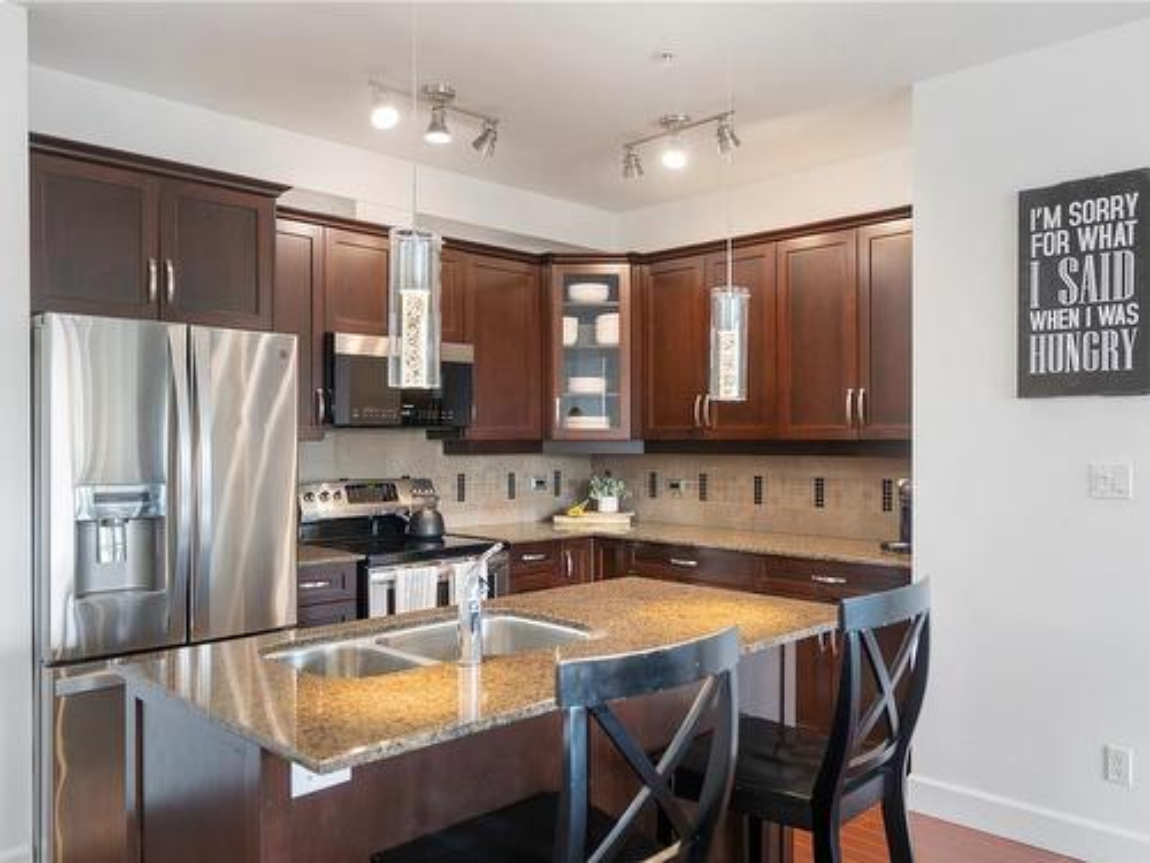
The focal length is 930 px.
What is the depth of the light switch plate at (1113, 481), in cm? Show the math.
Edges: (1088, 481), (1132, 481)
True span ≈ 14.0 cm
Span in the image = 1132 - 1088 = 44 px
Depth = focal length · true span / span in the image = 930 · 14.0 / 44 = 295.9 cm
